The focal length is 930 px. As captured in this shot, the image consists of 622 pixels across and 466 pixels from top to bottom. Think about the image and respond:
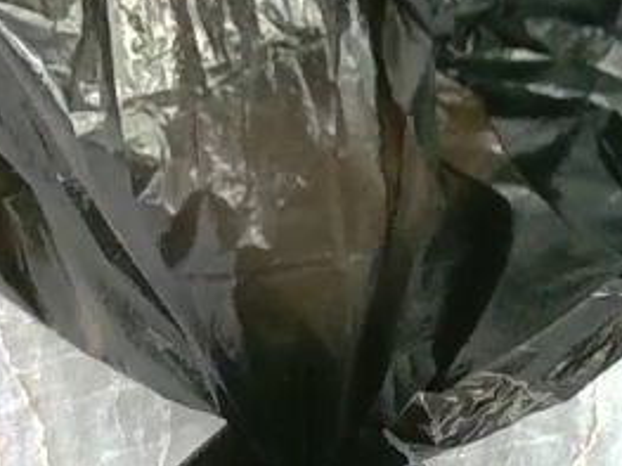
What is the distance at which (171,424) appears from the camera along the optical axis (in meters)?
0.33

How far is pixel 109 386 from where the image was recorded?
337 millimetres

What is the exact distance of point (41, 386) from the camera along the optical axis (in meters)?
0.34

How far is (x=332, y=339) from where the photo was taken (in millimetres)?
86

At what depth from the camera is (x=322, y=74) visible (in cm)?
7.8

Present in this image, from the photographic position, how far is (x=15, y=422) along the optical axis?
1.132 ft

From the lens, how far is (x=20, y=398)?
345 mm
